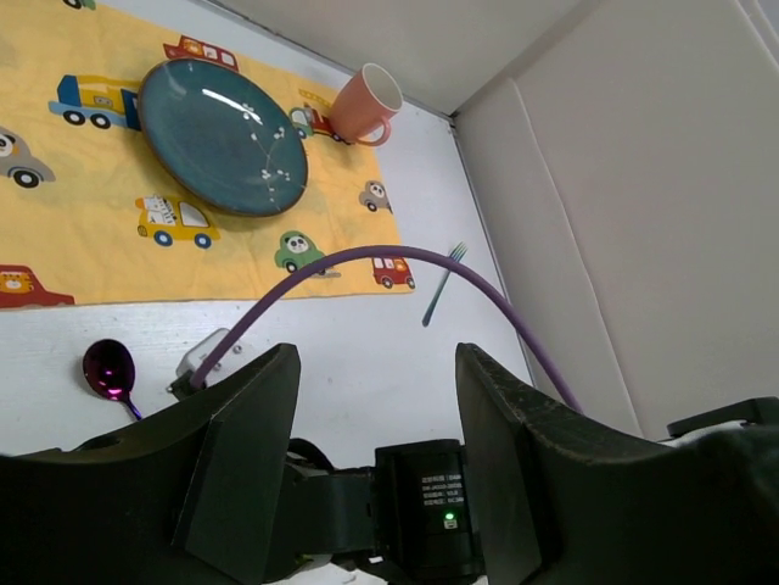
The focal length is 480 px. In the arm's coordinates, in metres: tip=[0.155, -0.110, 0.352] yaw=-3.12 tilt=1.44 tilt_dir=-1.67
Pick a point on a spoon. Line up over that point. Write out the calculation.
Spoon: at (110, 368)
Going straight down, the gripper lands at: (94, 477)
Error right in the picture ≈ -0.012 m, ignoring height (the point only appears right of the landing spot because of the viewpoint)
Error up in the picture ≈ 0.087 m
Picture right, in the arm's axes = (cos(yaw), sin(yaw)) = (cos(-3.12), sin(-3.12)) = (-1.000, -0.022)
Picture up, in the arm's axes = (-sin(yaw), cos(yaw)) = (0.022, -1.000)
Move = error right * picture right + error up * picture up = -0.012 * (-1.000, -0.022) + 0.087 * (0.022, -1.000) = (0.014, -0.087) m
New position = tip + move = (0.155, -0.110) + (0.014, -0.087) = (0.169, -0.197) m
Length of the move = sqrt(0.014^2 + (-0.087)^2) = 0.088 m
Lined up already (within 0.02 m)? 0.088 >= 0.02, so no
